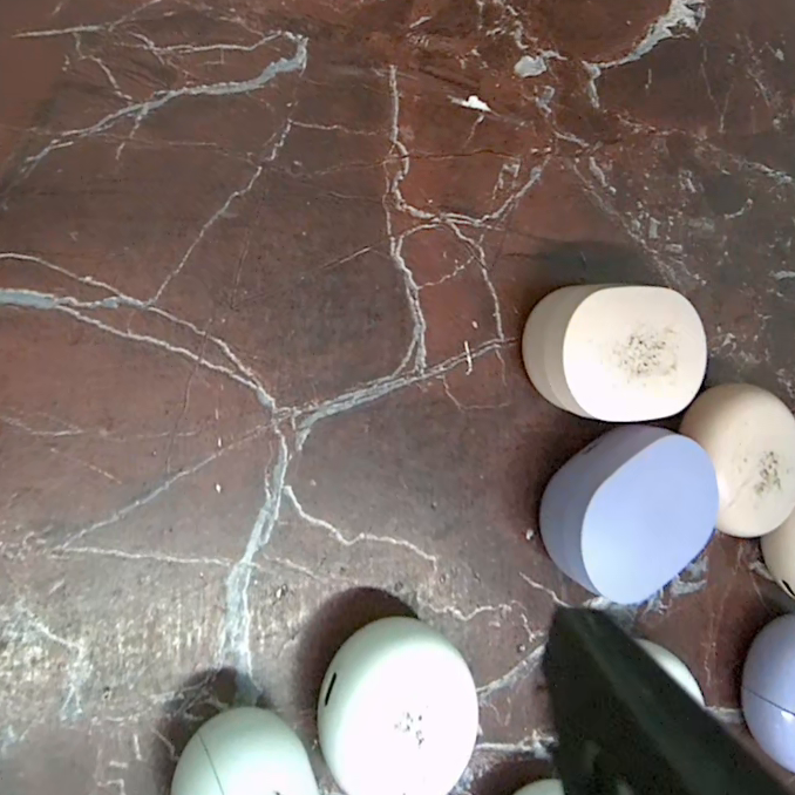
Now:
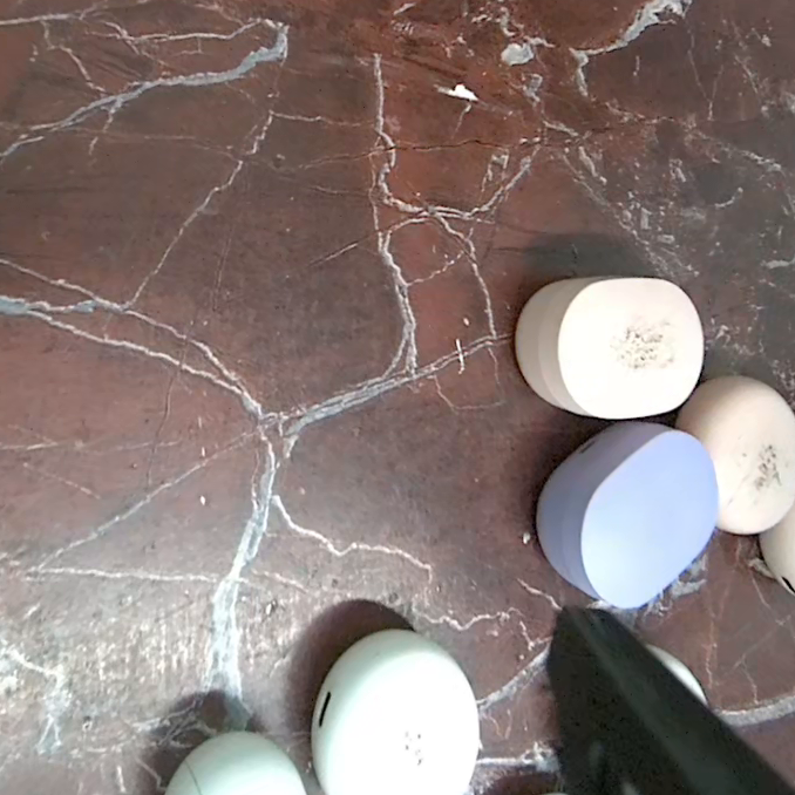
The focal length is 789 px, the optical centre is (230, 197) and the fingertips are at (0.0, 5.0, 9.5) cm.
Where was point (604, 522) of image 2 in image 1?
[603, 521]
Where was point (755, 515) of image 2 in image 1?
[755, 519]
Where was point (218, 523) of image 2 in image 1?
[233, 510]
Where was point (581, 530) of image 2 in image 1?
[581, 528]
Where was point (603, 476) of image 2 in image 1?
[604, 477]
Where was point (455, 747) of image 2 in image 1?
[454, 730]
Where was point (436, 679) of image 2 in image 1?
[438, 666]
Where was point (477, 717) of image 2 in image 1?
[478, 703]
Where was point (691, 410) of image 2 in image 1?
[693, 416]
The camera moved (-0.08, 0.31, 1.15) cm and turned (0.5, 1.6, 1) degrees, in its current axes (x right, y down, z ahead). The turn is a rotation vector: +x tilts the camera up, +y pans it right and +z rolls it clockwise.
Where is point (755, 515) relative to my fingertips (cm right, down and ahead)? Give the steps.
Match in image 1: (755, 519)
Lens distortion: small
With the camera's turn undone = (755, 519) rotated by (-0.5, -1.6, -1) degrees = (731, 512)
Disparity in x = 731 - 755 = -24 px
Pixels from centre = 731 - 230 = 501 px
Depth = (focal length * move right - pixels from centre * move ahead) / disparity = (789 * (-0.08) - 501 * 1.15) / (-24) = (-63.12 - 576.15) / (-24) = -639.27 / (-24) = 26.6 cm
Right of the camera: about 17.8 cm
Down from the camera: about 10.1 cm
Offset = (right, down, depth) - fingertips = (17.8, 10.1, 26.6) - (0.0, 5.0, 9.5) = (17.8, 5.1, 17.1) cm
Between the fingers? no
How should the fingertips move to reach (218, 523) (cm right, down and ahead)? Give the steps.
Match in image 1: (233, 510)
Lens distortion: small
With the camera's turn undone = (233, 510) rotated by (-0.5, -1.6, -1) degrees = (216, 518)
Disparity in y = 518 - 523 = -5 px, too small to triangulate
Depth: about 22.2 cm
Right of the camera: about -0.3 cm
Down from the camera: about 8.6 cm
Offset = (right, down, depth) - fingertips = (-0.3, 8.6, 22.2) - (0.0, 5.0, 9.5) = (-0.3, 3.6, 12.7) cm
Between the fingers? no
